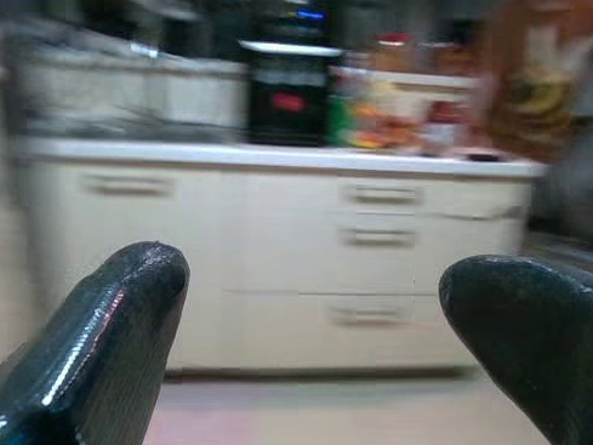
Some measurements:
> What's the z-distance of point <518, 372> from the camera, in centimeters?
8.5 cm.
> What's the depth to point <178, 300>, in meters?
0.098 m.
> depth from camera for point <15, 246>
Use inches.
11.6 in.
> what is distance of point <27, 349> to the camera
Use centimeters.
6.4 cm.
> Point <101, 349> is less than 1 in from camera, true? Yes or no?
No.
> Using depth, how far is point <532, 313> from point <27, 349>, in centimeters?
7.7 cm.
